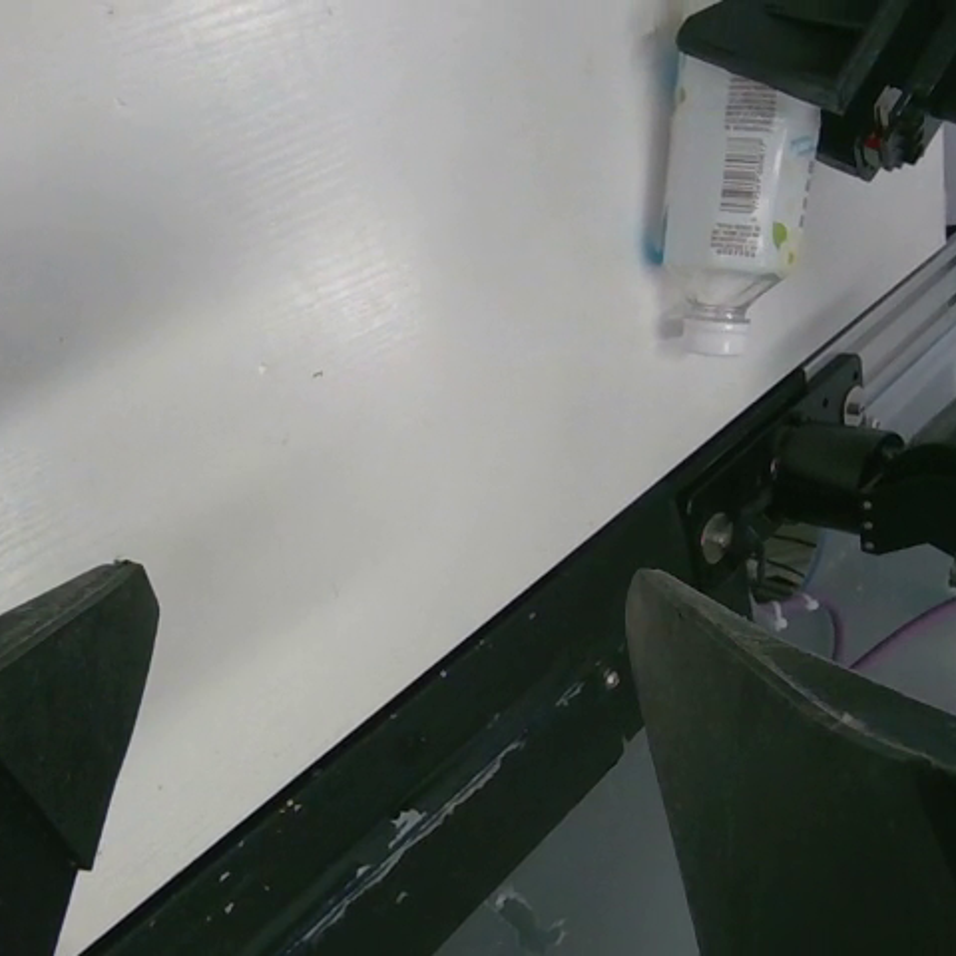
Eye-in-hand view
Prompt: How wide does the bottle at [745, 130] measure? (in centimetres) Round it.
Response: Approx. 6 centimetres.

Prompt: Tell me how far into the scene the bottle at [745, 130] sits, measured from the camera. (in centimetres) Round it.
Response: Approx. 37 centimetres.

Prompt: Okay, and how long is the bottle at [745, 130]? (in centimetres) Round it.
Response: Approx. 13 centimetres.

